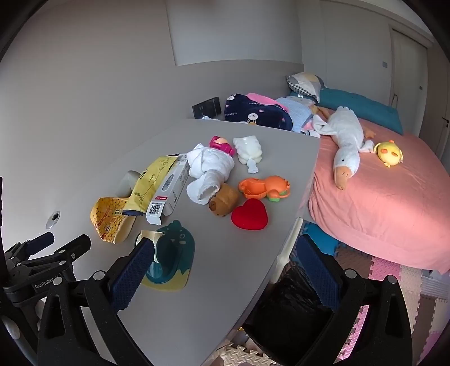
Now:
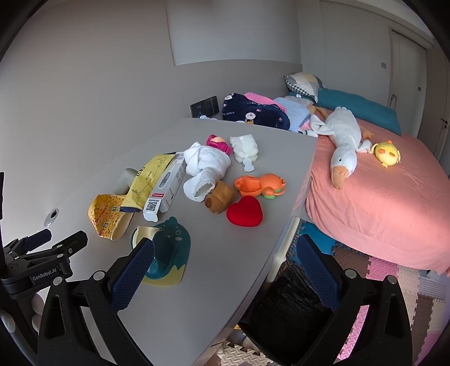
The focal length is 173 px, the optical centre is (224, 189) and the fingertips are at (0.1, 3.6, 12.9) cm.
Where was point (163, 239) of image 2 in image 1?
[167, 243]
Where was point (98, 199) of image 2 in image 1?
[100, 202]
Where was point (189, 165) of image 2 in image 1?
[193, 167]
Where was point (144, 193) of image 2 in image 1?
[147, 196]
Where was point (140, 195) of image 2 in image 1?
[143, 198]
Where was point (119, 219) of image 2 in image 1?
[122, 223]
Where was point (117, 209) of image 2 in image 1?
[119, 212]
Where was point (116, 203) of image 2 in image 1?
[119, 206]
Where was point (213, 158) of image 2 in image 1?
[217, 160]
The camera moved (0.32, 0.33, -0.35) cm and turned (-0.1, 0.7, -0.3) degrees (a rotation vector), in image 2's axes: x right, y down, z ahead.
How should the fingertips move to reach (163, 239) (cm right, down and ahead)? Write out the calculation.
In image 1: (167, 243)
Lens distortion: small
Corrected for the turn = (167, 243) rotated by (0.1, -0.7, 0.3) degrees = (164, 243)
Parallax in y = 243 − 239 = 4 px, too small to triangulate
Estimated depth ≈ 18.7 cm
Right of the camera ≈ -7.2 cm
Down from the camera ≈ 5.9 cm
From the fingertips = (right, down, depth) − fingertips = (-7.2, 5.9, 18.7) − (0.1, 3.6, 12.9) = (-7.3, 2.3, 5.8) cm
Between the fingers? no
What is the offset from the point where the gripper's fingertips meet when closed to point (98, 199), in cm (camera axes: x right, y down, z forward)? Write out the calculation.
In image 1: (100, 202)
Lens distortion: too large to triangulate
Estimated depth ≈ 23.4 cm
Right of the camera ≈ -21.2 cm
Down from the camera ≈ 1.6 cm
From the fingertips = (right, down, depth) − fingertips = (-21.2, 1.6, 23.4) − (0.1, 3.6, 12.9) = (-21.3, -2.0, 10.5) cm
Between the fingers? no
